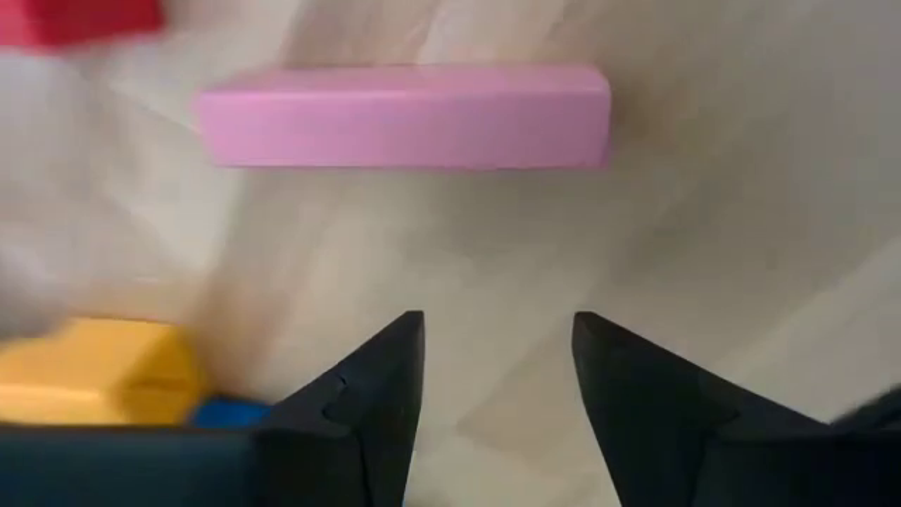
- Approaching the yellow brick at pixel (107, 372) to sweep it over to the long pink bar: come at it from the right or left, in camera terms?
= left
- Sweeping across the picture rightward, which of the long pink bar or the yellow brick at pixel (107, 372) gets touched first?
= the yellow brick
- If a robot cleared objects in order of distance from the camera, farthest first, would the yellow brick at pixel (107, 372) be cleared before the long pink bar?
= yes
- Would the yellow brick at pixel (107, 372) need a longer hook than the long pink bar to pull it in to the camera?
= yes
